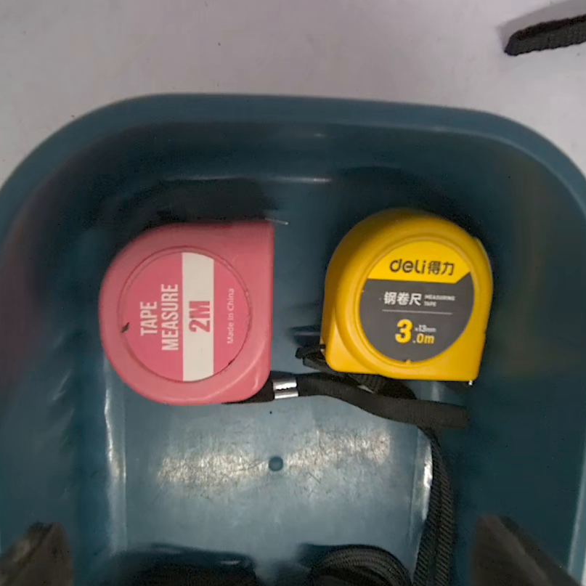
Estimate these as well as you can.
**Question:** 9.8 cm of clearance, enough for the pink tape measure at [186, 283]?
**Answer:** Yes

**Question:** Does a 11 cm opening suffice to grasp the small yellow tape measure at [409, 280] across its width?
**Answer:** Yes

